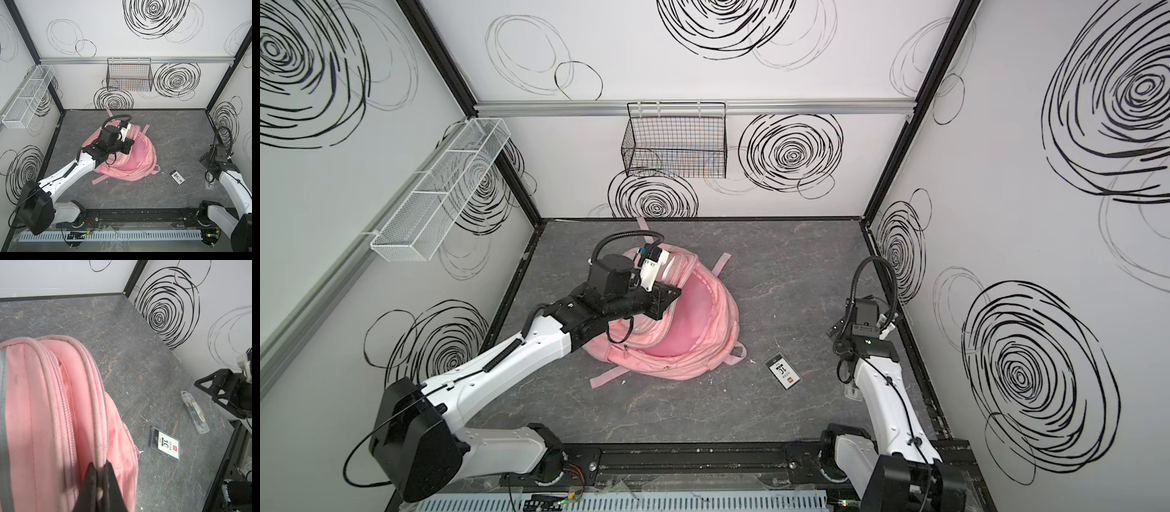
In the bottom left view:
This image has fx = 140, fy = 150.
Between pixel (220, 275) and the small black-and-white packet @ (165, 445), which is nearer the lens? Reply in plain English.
The nearer one is the small black-and-white packet @ (165, 445).

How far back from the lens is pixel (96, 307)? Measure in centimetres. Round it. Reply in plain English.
54 centimetres, roughly.

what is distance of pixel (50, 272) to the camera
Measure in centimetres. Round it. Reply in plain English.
Approximately 42 centimetres.

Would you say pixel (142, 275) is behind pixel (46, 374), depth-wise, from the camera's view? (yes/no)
Yes

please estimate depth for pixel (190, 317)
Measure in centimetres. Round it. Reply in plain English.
It's about 63 centimetres away.

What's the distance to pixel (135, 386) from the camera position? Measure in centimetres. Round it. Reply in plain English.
The depth is 45 centimetres.

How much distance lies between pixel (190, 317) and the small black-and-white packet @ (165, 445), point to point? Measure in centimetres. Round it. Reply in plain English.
Estimated: 49 centimetres.

